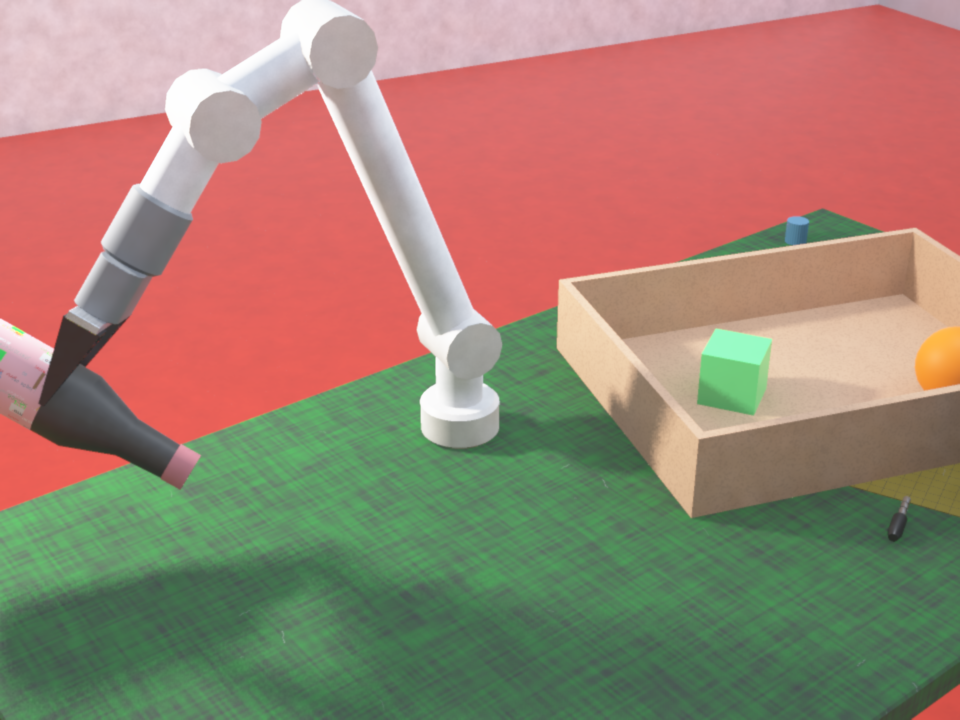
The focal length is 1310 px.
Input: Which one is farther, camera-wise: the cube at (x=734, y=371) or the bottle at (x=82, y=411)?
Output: cube
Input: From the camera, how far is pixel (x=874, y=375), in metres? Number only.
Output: 1.25
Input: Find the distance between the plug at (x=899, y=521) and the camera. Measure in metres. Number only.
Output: 1.03
